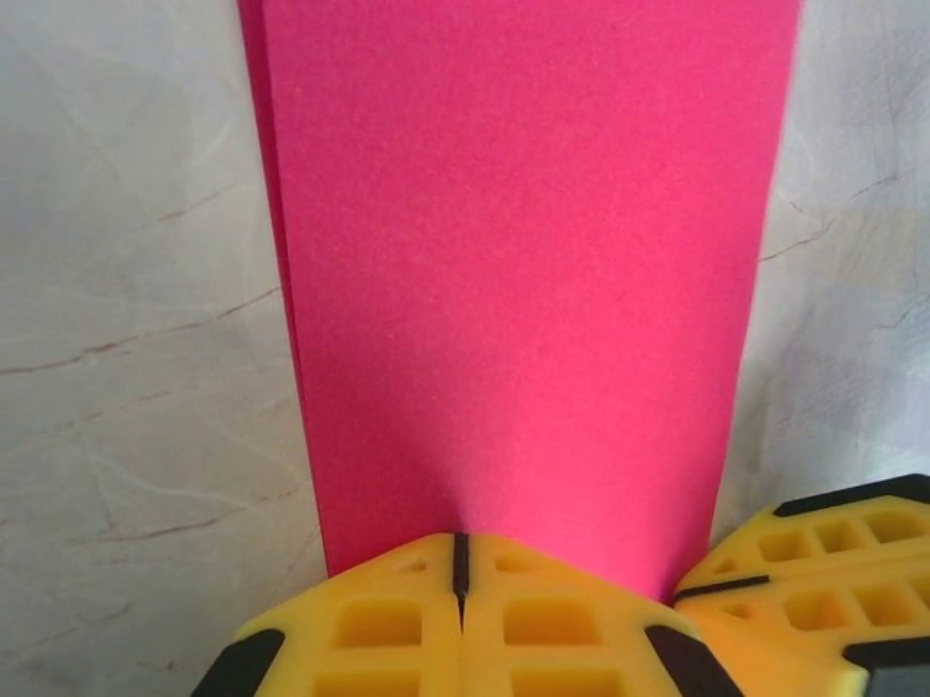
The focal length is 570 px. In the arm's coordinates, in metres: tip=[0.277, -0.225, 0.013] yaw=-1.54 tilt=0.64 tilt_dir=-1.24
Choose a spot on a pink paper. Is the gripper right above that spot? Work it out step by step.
Pink paper: pixel (525, 182)
Going straight down, the gripper lands at: (456, 561)
Gap right in the image ~ 0.012 m
Gap up in the image ~ 0.060 m
Image right, in the arm's axes = (cos(yaw), sin(yaw)) = (cos(-1.54), sin(-1.54)) = (0.031, -1.000)
Image up, in the arm's axes = (-sin(yaw), cos(yaw)) = (1.000, 0.031)
Move = gap right * image right + gap up * image up = 0.012 * (0.031, -1.000) + 0.060 * (1.000, 0.031) = (0.060, -0.010) m
Target = tip + move = (0.277, -0.225) + (0.060, -0.010) = (0.337, -0.235) m
Distance to move = sqrt(0.060**2 + (-0.010)**2) = 0.061 m
Lined up (within 0.02 m)? 0.061 >= 0.02, so no
